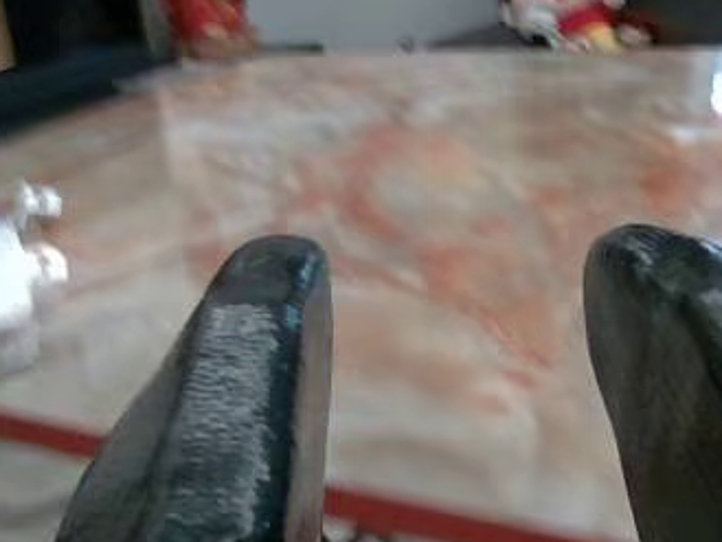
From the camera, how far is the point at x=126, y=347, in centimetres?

~41.1 cm

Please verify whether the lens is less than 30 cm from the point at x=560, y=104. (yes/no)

no

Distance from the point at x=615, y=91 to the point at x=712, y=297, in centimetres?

~79.5 cm

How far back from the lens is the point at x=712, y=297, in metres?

~0.072 m

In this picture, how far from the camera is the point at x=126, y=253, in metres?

~0.528 m

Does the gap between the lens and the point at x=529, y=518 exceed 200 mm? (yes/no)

yes

